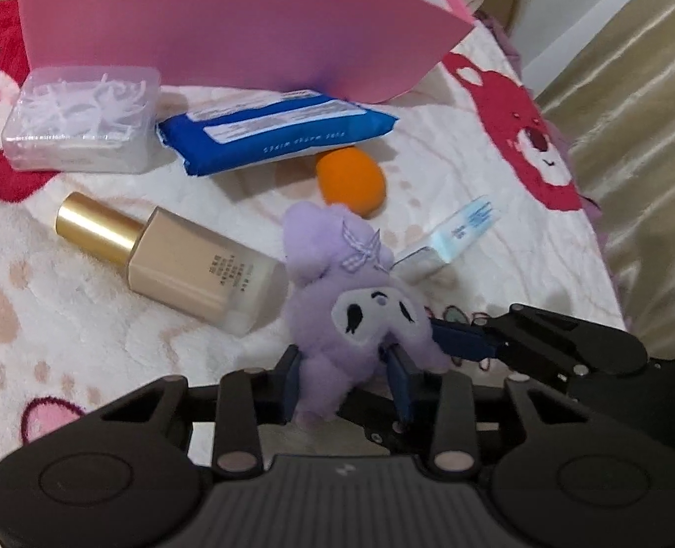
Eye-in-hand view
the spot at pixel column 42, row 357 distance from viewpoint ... 13.0 cm
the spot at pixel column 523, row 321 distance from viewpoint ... 18.9 cm
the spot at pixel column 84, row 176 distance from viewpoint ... 17.2 cm
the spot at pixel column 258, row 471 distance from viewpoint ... 6.1 cm
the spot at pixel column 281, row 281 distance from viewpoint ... 20.0 cm
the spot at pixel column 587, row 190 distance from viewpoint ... 72.9 cm
